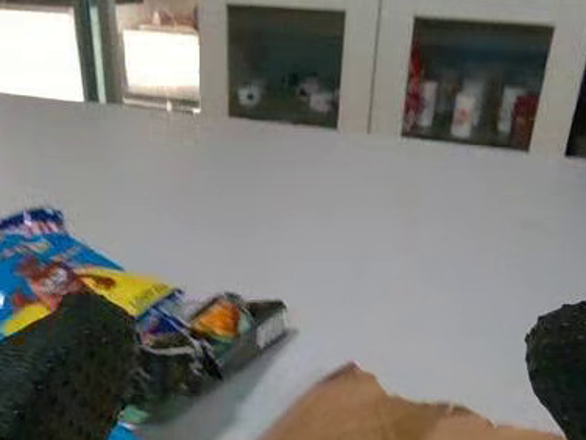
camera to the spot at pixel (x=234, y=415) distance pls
0.261 m
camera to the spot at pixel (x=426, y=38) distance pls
1.059 m
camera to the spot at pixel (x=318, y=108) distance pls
1.173 m
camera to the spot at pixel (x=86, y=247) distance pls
0.364 m
